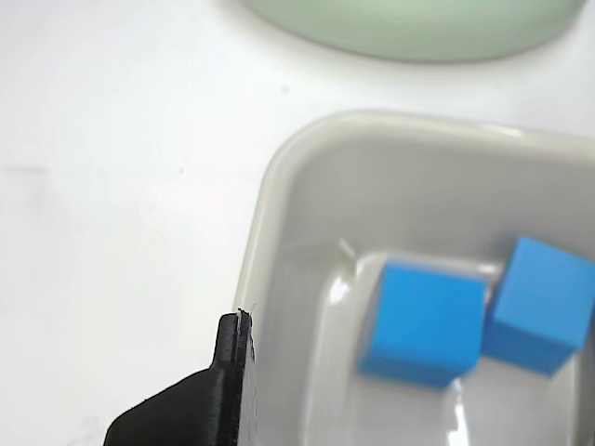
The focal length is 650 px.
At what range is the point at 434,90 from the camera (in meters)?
0.391

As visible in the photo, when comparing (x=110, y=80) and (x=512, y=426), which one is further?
(x=110, y=80)

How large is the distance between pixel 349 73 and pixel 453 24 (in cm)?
8.4

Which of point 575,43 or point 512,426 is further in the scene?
point 575,43

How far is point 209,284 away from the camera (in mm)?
333

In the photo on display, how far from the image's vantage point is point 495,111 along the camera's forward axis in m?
0.381

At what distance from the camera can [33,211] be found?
35.9 cm

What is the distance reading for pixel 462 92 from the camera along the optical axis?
39.0 cm

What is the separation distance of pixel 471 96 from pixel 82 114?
25.3cm

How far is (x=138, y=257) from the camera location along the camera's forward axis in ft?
1.121

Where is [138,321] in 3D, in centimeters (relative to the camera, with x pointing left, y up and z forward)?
(9.2, -5.0, 32.4)

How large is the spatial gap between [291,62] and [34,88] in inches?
7.33

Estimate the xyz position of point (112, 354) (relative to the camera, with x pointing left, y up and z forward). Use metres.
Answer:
(0.106, -0.068, 0.315)

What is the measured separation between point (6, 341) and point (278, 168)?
19.8 cm

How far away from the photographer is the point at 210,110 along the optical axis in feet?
1.278

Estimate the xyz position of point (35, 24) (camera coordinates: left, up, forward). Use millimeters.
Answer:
(225, 163, 445)

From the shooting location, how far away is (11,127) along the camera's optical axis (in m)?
0.393

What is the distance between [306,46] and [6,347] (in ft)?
0.886

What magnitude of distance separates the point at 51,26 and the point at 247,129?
20.5cm

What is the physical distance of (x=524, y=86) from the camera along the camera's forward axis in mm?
391
